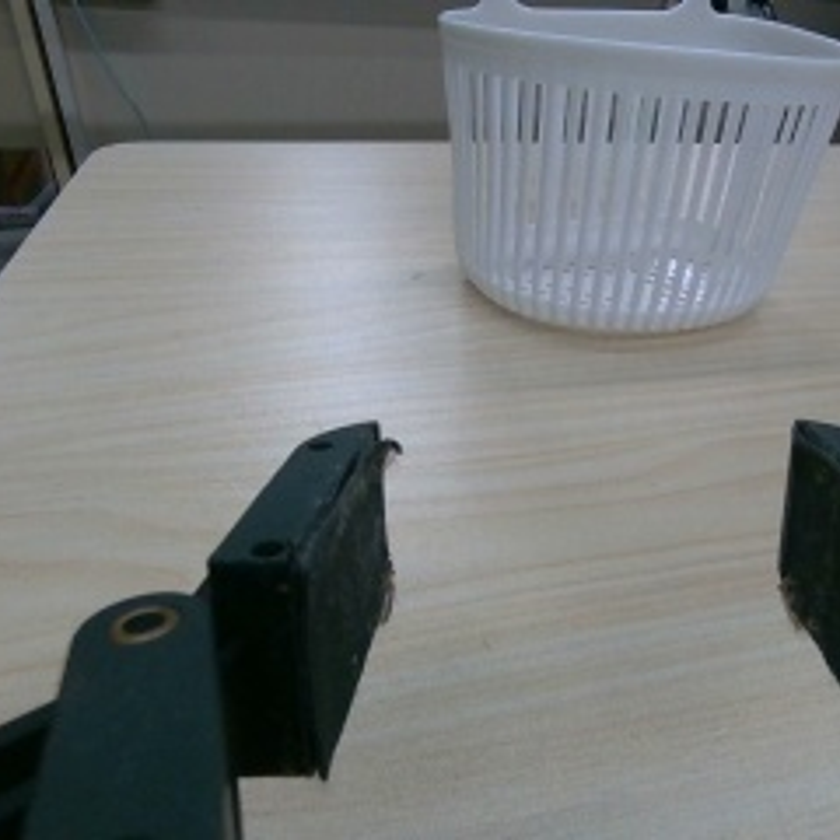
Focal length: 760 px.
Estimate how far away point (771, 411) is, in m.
0.243
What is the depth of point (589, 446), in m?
0.219
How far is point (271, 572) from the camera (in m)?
0.066
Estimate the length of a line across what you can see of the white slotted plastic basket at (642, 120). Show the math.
Physical size ≈ 12.6 cm
Opposite edges: (453, 166), (817, 166)
Apparent size = 817 - 453 = 364 px
